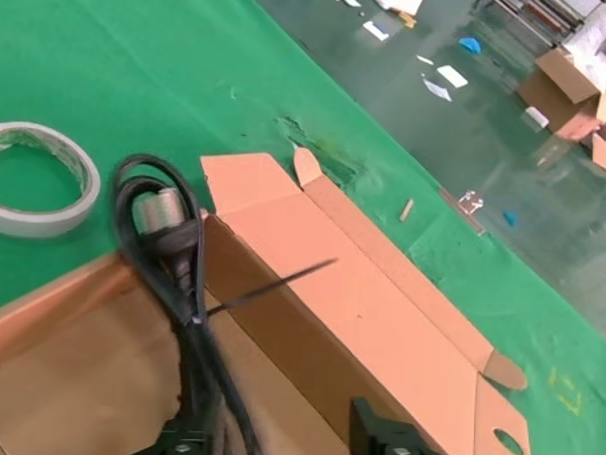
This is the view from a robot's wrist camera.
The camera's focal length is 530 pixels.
How far from the holed-lid box @ (365, 306) is point (447, 376) in m?

0.089 meters

How far from point (530, 6) is point (309, 216) in m?

6.647 meters

From this vantage point, how far off is point (530, 200) in m?

3.191 meters

